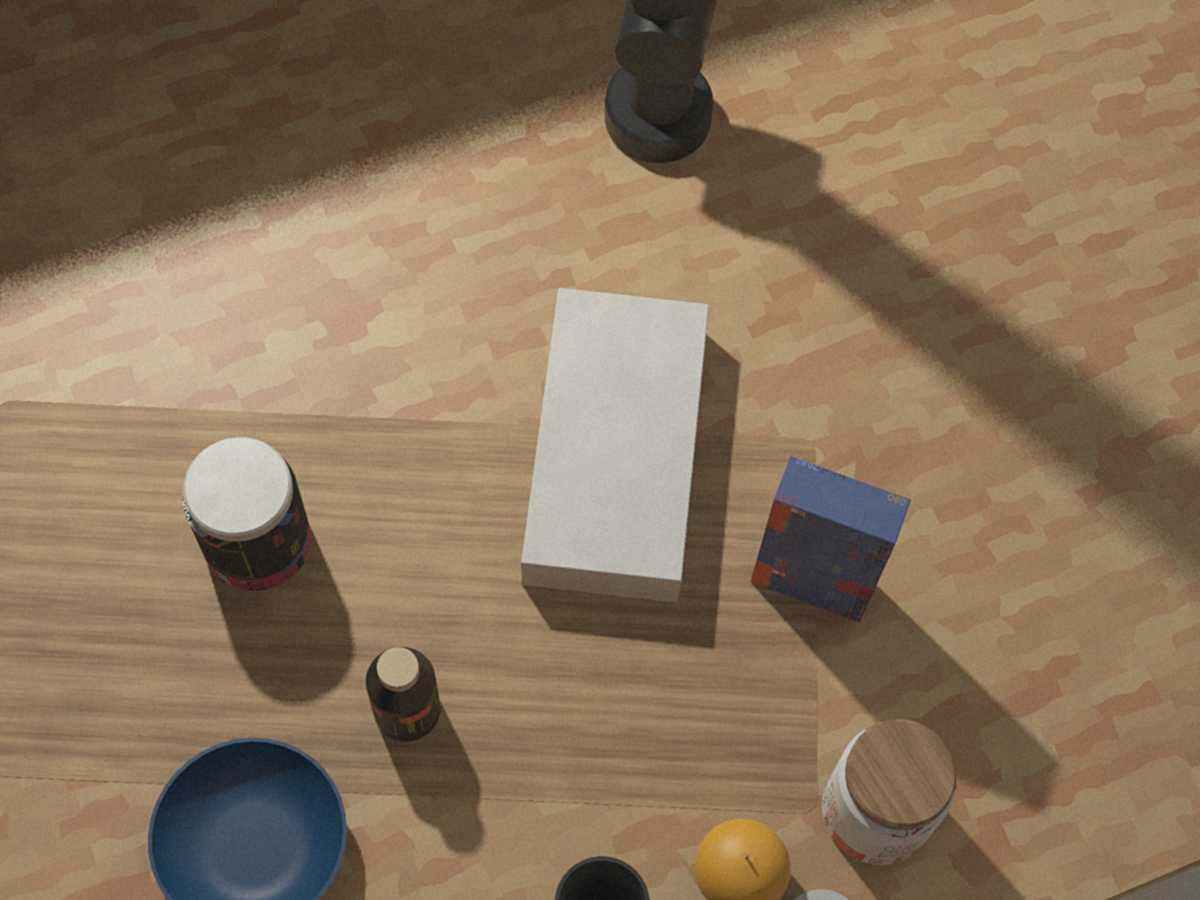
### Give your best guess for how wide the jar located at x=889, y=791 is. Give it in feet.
That'd be about 0.3 feet.

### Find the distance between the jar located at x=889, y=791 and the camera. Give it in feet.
About 4.6 feet from the camera.

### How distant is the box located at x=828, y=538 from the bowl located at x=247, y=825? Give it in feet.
It's about 1.6 feet.

